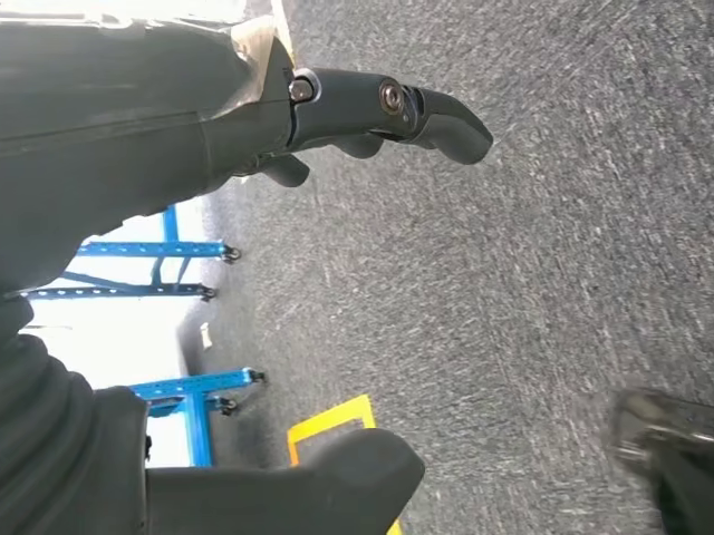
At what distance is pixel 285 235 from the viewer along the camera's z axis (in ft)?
3.630

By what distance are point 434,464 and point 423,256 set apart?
333 mm

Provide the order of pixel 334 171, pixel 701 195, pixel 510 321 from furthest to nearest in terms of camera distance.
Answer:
pixel 334 171 > pixel 510 321 > pixel 701 195

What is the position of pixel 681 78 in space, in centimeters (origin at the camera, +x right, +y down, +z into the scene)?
(32.4, -18.9, 46.7)

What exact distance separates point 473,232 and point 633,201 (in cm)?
21.9

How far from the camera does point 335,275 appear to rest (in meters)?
0.962

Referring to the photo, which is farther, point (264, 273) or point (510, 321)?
point (264, 273)

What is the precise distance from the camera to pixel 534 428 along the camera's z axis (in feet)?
2.040

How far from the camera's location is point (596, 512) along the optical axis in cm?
56.2

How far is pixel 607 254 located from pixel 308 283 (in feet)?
2.090

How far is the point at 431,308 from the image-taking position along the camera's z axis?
2.479ft

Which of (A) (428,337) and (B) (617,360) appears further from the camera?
(A) (428,337)

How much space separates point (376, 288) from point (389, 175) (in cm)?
19.9

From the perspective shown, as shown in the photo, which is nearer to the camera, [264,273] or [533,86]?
[533,86]

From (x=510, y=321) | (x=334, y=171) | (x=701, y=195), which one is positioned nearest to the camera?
(x=701, y=195)

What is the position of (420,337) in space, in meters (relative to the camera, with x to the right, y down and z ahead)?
(0.102, 0.113, 0.780)

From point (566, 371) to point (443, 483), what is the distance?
0.986 ft

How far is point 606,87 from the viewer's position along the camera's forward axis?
1.723 ft

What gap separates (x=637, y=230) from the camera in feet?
1.667

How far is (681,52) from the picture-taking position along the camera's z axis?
466 mm

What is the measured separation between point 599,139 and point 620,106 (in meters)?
0.040

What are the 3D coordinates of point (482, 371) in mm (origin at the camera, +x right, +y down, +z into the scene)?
(179, 149, 684)

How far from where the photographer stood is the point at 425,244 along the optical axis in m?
0.759
